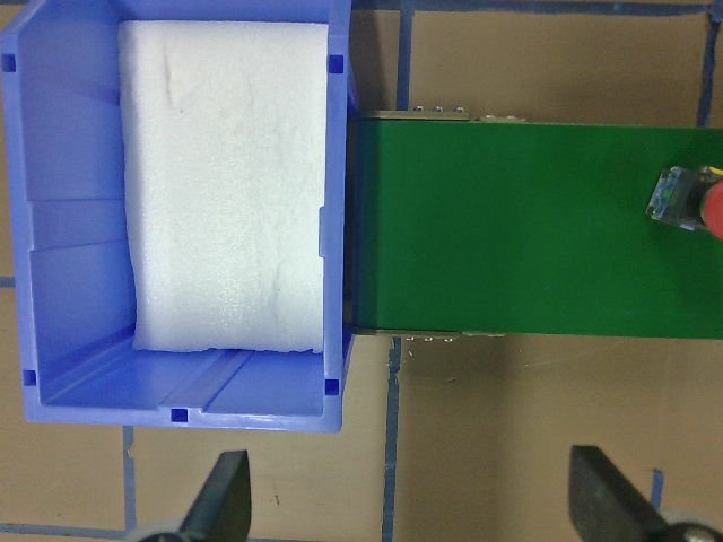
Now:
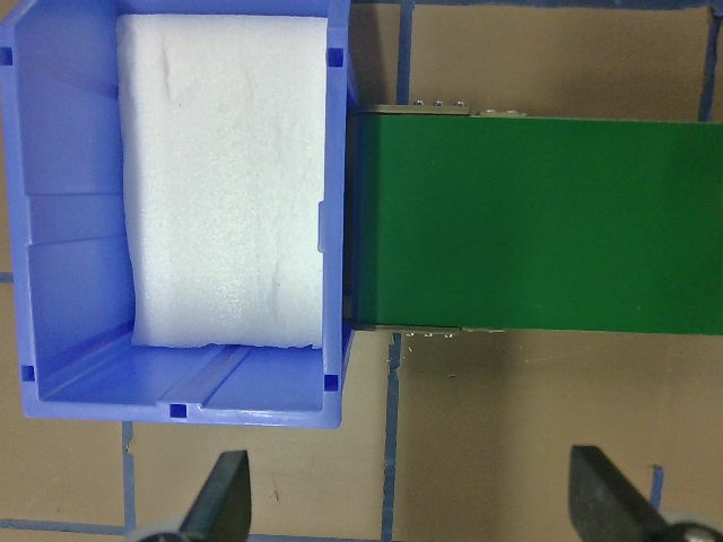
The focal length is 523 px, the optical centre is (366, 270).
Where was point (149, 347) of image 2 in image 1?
[150, 351]
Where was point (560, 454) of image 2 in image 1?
[561, 455]
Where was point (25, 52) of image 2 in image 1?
[28, 59]
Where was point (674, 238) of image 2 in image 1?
[673, 243]
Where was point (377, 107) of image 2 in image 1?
[377, 113]
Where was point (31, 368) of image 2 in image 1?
[32, 373]
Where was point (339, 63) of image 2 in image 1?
[340, 70]
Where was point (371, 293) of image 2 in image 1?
[371, 297]
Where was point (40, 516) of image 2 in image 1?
[40, 520]
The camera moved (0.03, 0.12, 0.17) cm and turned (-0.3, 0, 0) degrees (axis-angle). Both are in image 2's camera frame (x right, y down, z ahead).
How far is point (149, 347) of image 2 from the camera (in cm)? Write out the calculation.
Same point in image 1: (150, 351)
Lens distortion: small
Without the rotation = (150, 351) rotated by (0.3, 0, 0) degrees = (150, 348)
Shift in x = 150 - 149 = 1 px, too small to triangulate
Depth by eye ≈ 42.3 cm
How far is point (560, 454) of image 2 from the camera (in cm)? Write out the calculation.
Same point in image 1: (561, 455)
Lens distortion: small
Without the rotation = (561, 455) rotated by (0.3, 0, 0) degrees = (561, 452)
Shift in y = 452 - 454 = -2 px, too small to triangulate
Depth by eye ≈ 46.1 cm
